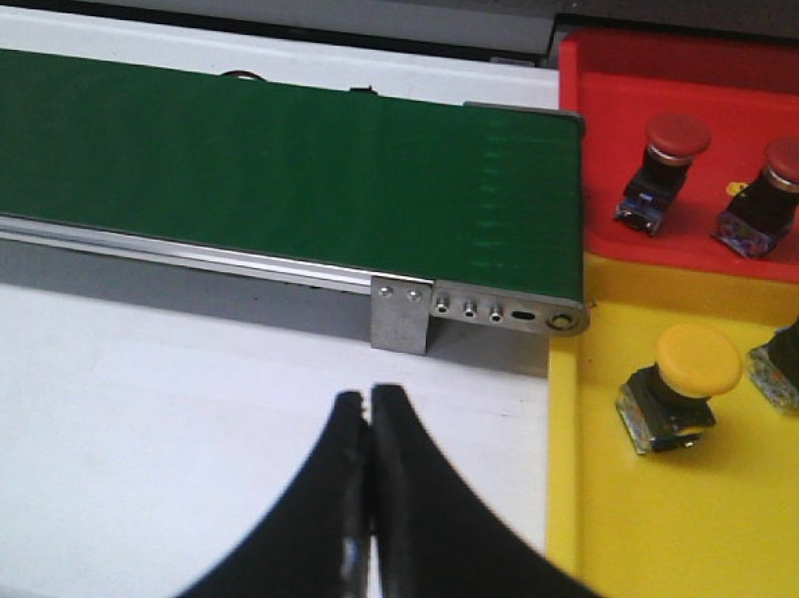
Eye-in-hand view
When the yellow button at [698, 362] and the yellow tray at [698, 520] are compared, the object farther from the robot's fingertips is the yellow tray.
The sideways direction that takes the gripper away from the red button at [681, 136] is left.
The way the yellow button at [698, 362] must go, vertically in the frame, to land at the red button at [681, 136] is up.
